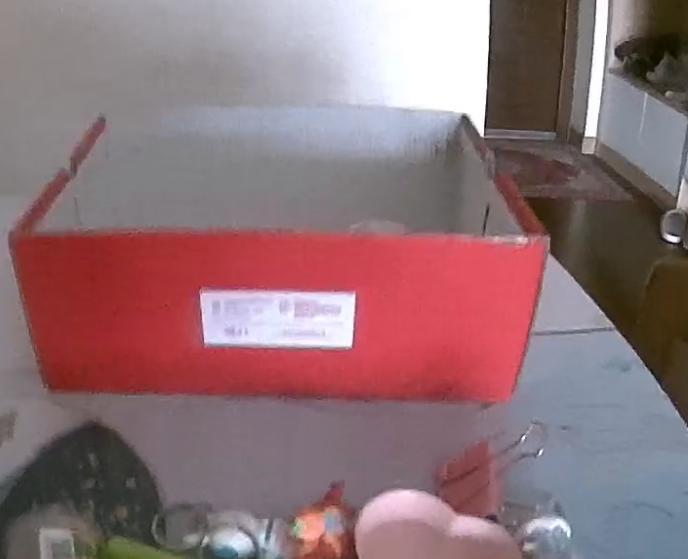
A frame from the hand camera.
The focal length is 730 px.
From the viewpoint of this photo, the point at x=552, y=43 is 2846 millimetres away.
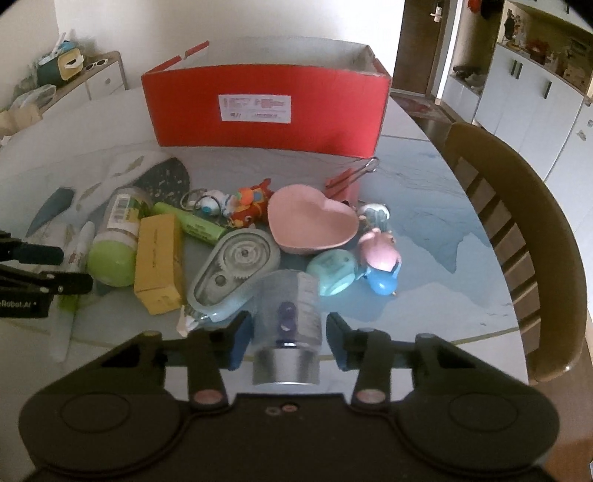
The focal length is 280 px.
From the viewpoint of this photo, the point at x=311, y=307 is 140 millimetres away.
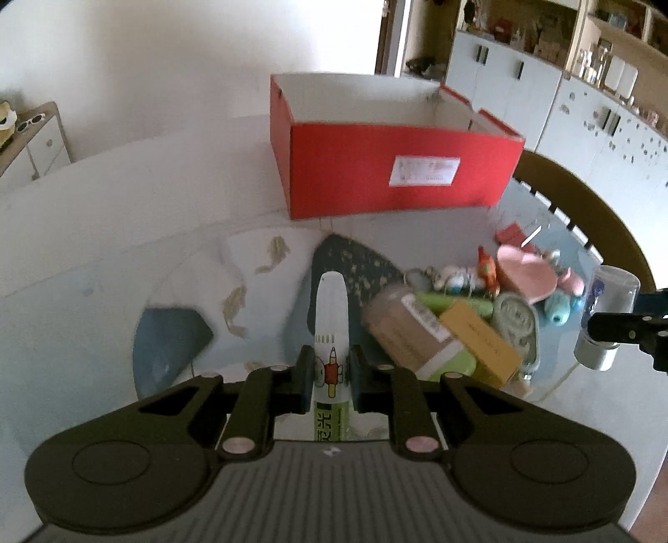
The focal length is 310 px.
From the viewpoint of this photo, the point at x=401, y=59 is 2267 millimetres away.
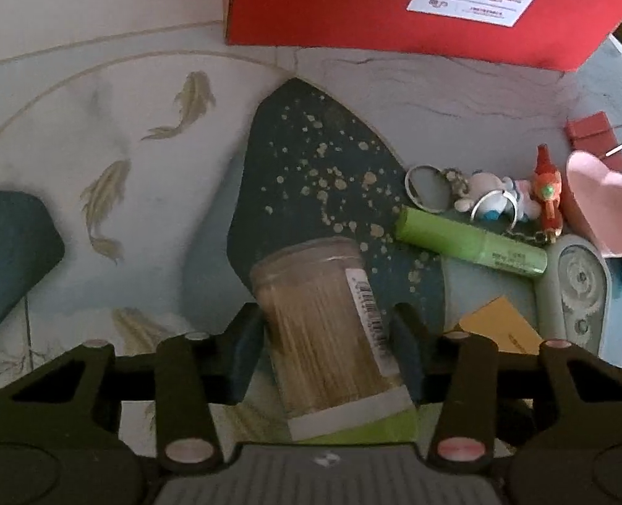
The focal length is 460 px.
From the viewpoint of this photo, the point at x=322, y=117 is 229 millimetres away.
